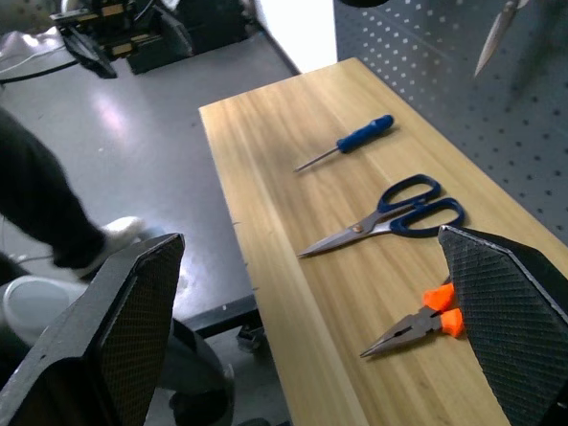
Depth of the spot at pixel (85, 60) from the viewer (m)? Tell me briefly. Looking through the camera, the spot at pixel (85, 60) is about 0.362 meters away.
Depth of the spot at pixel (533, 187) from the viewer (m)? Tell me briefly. Looking through the camera, the spot at pixel (533, 187) is about 0.366 meters away.
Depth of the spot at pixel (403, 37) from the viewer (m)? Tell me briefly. Looking through the camera, the spot at pixel (403, 37) is about 0.505 meters away.
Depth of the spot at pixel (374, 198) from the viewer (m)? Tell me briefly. Looking through the camera, the spot at pixel (374, 198) is about 0.442 meters away.
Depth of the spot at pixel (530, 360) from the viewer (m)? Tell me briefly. Looking through the camera, the spot at pixel (530, 360) is about 0.069 meters away.
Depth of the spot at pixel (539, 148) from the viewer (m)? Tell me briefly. Looking through the camera, the spot at pixel (539, 148) is about 0.345 meters away.
